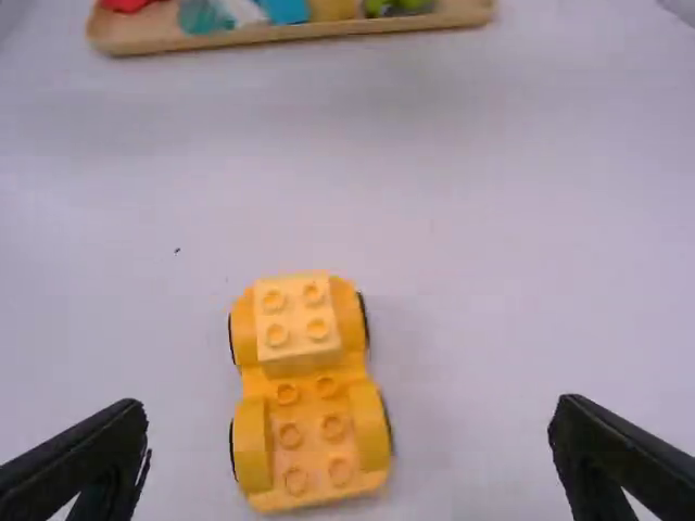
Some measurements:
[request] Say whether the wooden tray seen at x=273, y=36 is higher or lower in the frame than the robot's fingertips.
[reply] In the frame, the wooden tray seen at x=273, y=36 appears higher than the robot's fingertips.
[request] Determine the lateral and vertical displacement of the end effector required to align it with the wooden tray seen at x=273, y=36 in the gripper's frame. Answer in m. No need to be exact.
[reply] It's 0.07 m left and 0.09 m up in the gripper's frame.
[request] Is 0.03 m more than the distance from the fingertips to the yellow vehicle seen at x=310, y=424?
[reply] No
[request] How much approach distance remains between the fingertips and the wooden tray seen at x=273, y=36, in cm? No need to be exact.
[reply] Close to 35 cm.
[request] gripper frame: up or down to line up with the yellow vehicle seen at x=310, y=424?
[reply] The gripper should go down.
